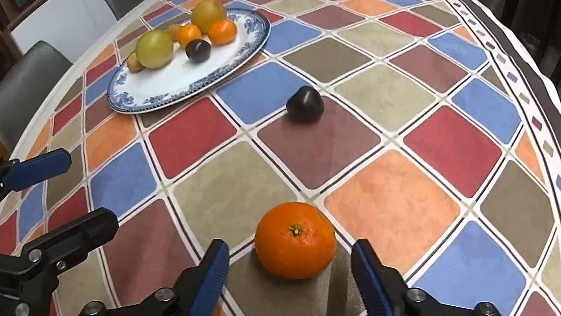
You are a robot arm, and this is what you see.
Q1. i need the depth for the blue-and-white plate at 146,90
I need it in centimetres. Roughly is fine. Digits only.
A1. 25

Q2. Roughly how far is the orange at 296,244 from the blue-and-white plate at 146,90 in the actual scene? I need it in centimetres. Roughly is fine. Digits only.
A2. 25

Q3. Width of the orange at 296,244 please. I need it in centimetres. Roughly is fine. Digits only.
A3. 4

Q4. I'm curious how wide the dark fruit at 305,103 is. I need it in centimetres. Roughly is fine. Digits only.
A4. 3

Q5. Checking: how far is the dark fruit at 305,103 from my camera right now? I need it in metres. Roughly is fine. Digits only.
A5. 0.18

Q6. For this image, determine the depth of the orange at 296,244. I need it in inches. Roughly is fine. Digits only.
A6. 5

